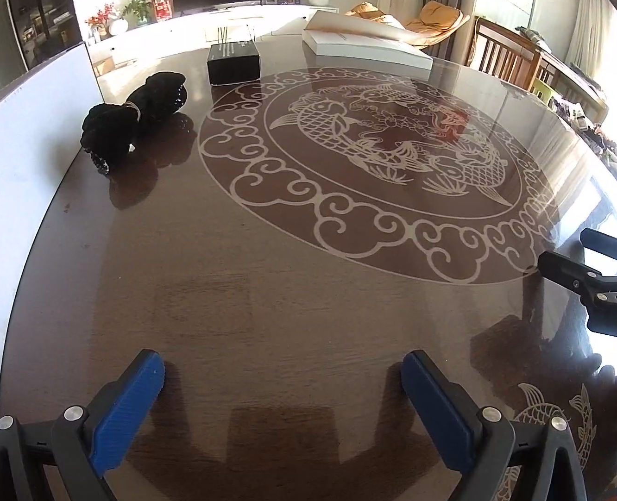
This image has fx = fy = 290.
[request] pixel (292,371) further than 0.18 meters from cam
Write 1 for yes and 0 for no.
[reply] 0
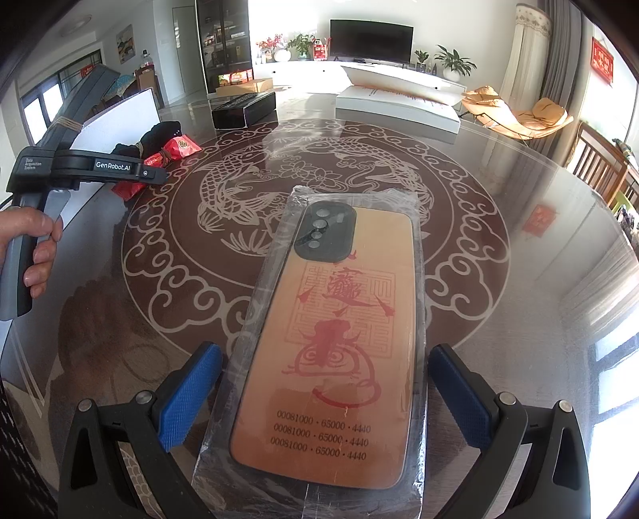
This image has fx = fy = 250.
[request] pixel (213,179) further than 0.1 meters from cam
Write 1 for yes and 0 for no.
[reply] 1
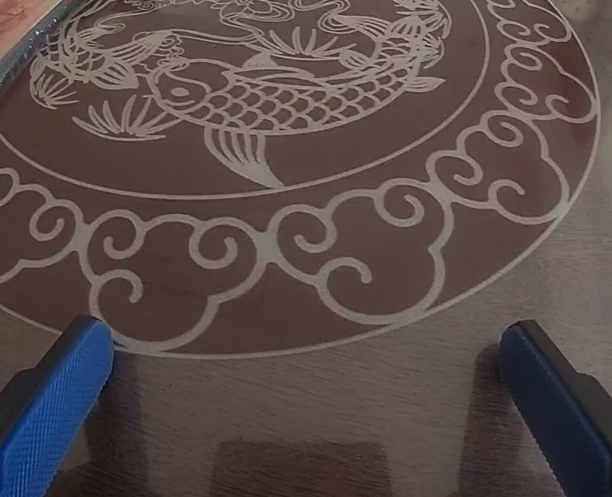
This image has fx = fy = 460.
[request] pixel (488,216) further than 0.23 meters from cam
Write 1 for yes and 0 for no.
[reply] 0
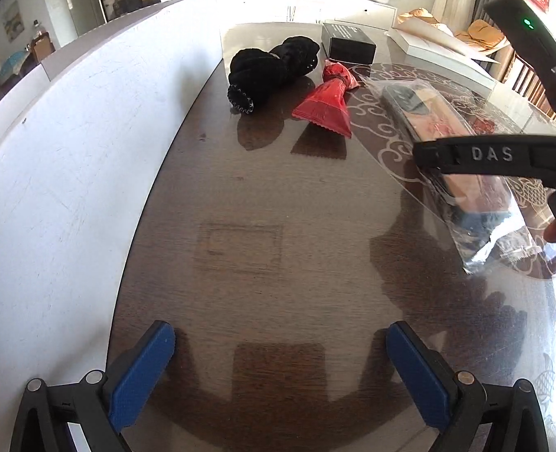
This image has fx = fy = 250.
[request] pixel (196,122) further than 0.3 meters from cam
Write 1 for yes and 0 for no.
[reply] 0
